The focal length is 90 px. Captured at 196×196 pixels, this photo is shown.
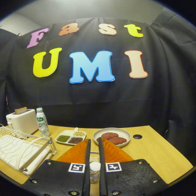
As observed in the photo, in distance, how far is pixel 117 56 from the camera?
0.68 metres

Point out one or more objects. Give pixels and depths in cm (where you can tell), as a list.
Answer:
- white dish rack (16, 147)
- basket (95, 174)
- wooden table (161, 155): 23.9 cm
- bottle (42, 122): 43.4 cm
- toaster (23, 122): 38.1 cm
- orange plate (116, 154): 8.7 cm

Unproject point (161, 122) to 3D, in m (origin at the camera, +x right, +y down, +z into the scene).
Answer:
(0.569, 0.243, 0.667)

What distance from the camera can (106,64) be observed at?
681 millimetres

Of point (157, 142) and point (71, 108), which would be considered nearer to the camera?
point (157, 142)

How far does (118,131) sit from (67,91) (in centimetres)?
48.4

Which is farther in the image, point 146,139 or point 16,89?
point 16,89

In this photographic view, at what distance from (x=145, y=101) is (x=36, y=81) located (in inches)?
36.94

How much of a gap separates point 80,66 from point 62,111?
42.6 cm

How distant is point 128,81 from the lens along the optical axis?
685 mm

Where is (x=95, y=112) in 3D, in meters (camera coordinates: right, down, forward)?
(-0.016, 0.126, 0.692)

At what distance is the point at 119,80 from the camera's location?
68.5cm

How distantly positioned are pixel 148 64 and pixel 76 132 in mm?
823

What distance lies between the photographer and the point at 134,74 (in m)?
0.68

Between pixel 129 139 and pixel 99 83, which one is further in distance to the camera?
pixel 99 83

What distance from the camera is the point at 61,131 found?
0.54 meters

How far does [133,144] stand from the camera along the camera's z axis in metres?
0.38

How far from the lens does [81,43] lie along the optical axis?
67.6 cm
